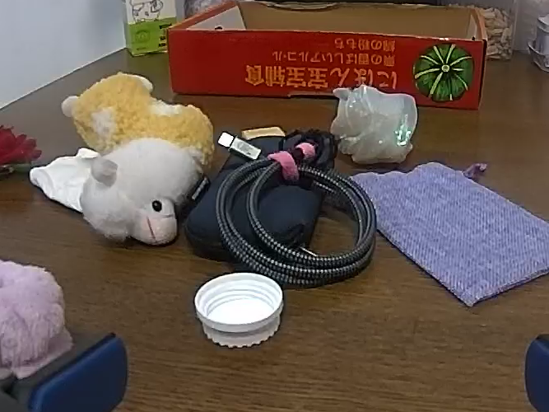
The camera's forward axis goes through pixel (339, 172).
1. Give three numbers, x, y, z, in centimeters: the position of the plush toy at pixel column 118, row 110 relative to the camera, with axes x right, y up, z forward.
(-14.0, 5.5, 39.0)
